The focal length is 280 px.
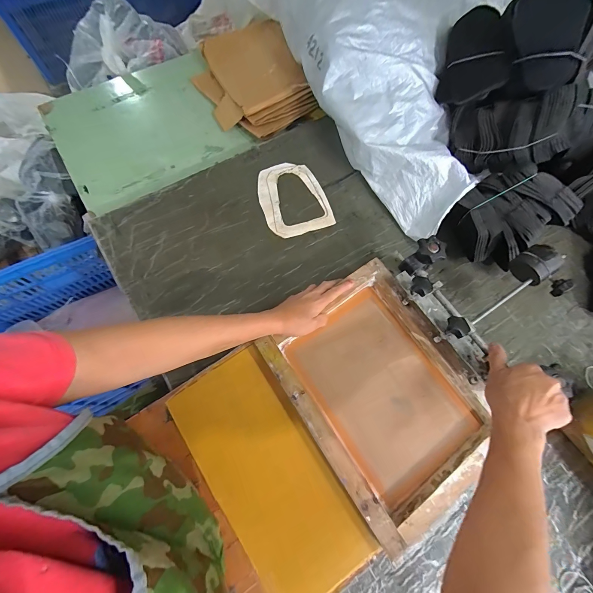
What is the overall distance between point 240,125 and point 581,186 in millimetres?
811

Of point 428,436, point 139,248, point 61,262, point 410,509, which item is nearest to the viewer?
point 410,509

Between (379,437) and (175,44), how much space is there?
127.5cm

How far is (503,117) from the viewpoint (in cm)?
56.7

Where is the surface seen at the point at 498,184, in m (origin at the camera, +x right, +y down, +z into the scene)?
(0.425, -0.235, 0.595)

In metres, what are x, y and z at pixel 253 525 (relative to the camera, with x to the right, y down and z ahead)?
(-0.061, 0.325, 0.402)

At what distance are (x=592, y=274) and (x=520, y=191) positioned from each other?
24.6cm

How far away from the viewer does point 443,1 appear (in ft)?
2.008

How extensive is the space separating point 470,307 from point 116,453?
62.9 cm

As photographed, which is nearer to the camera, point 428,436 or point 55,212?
point 428,436

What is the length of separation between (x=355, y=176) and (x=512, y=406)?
1.851 ft

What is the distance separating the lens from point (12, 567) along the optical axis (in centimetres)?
14.2

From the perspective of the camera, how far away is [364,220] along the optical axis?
2.138 ft

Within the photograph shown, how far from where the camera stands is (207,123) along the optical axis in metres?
0.794

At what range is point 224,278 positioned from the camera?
57.7 centimetres

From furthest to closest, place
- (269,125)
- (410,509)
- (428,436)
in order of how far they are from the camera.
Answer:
1. (269,125)
2. (428,436)
3. (410,509)

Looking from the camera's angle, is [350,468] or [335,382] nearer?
[350,468]

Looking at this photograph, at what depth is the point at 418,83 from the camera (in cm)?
59.5

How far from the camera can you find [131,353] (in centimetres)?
31.4

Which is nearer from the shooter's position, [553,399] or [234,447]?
[553,399]

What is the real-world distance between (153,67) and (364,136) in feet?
2.449

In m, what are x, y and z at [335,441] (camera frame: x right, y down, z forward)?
(0.058, 0.217, 0.423)

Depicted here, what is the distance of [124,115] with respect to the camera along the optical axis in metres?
0.803
